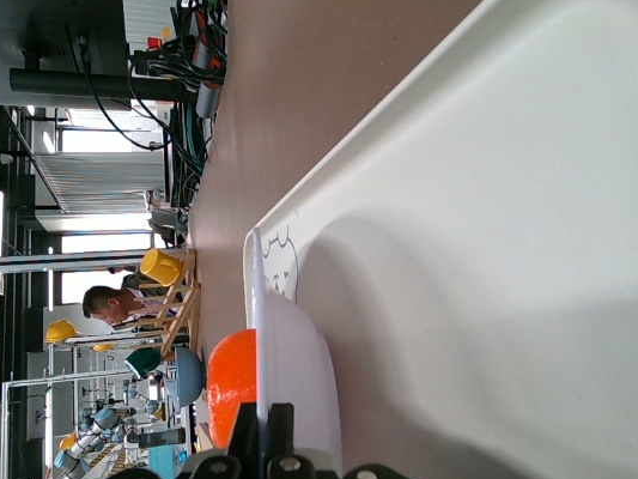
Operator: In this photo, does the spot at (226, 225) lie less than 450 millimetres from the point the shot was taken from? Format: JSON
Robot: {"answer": false}
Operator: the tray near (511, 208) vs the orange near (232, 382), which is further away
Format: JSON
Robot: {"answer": "orange"}
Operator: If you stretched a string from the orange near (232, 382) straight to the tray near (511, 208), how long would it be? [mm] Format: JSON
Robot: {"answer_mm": 142}
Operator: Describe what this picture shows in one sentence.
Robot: A sideways view of a workspace shows a gripper at a pale bowl with a bright orange object in it, beside a large white tray on a brown table, with a person, cables and robotic equipment in the background.
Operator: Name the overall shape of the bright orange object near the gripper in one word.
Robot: Round
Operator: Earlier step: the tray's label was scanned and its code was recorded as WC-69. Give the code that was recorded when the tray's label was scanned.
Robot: WC-69
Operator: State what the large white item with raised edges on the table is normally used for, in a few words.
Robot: Holding or carrying things
